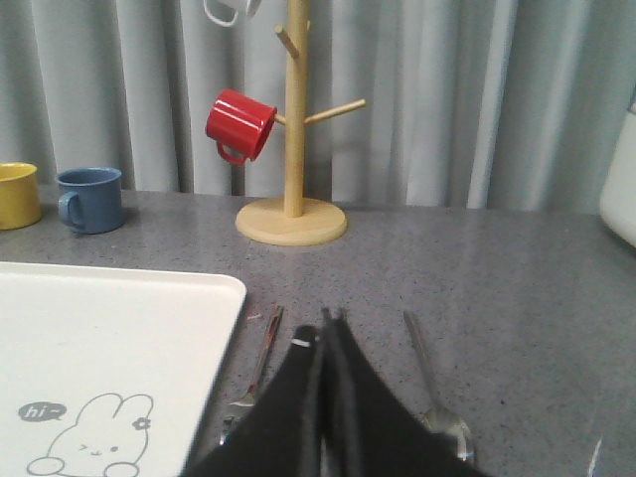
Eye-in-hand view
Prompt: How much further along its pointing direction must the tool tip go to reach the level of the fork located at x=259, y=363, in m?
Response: roughly 0.231m

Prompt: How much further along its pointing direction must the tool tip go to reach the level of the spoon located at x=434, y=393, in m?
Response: roughly 0.204m

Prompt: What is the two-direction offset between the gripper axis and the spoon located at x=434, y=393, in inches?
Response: 3.3in right and 6.9in down

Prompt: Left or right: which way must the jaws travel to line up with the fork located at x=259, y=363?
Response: left

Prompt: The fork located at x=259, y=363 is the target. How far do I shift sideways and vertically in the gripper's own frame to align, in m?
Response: 0.049m left and 0.169m down

